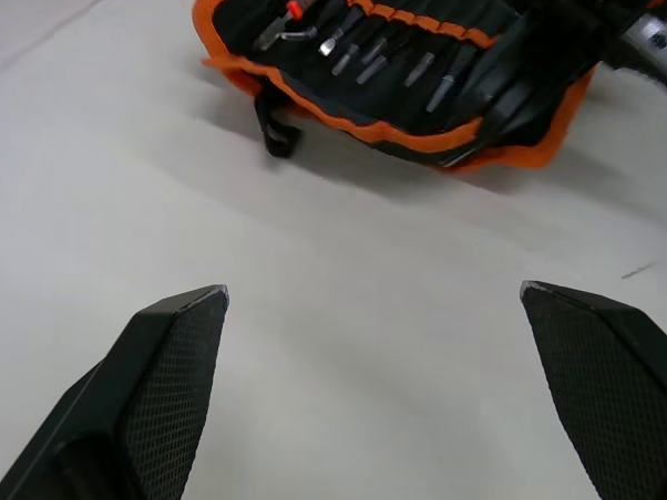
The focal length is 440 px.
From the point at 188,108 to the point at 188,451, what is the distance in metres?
0.221

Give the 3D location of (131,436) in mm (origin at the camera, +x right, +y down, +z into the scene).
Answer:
(-27, 25, 58)

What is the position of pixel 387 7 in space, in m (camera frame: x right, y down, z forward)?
(0.032, -0.143, 0.255)

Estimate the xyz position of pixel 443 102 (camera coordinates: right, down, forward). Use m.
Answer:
(0.054, -0.072, 0.212)

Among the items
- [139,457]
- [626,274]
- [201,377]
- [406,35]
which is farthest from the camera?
[406,35]

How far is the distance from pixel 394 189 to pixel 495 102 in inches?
2.39

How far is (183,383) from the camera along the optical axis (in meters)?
0.074

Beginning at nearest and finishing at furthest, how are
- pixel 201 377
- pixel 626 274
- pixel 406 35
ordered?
pixel 201 377 → pixel 626 274 → pixel 406 35

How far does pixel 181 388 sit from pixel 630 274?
18.9 cm

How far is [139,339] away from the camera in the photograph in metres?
0.069

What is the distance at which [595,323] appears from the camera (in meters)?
0.073

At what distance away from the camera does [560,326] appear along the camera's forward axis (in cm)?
8.5

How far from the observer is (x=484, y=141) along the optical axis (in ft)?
0.608

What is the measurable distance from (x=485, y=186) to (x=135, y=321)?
0.183 metres

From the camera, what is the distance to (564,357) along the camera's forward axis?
0.084 meters

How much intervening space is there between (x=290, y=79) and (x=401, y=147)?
6.5cm

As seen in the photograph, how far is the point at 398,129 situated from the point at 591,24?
0.290ft

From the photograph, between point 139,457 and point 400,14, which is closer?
point 139,457

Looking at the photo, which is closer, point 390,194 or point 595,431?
point 595,431

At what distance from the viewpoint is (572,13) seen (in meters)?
0.179

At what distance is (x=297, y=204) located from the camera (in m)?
0.215

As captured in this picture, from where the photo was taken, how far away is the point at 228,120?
0.812 feet
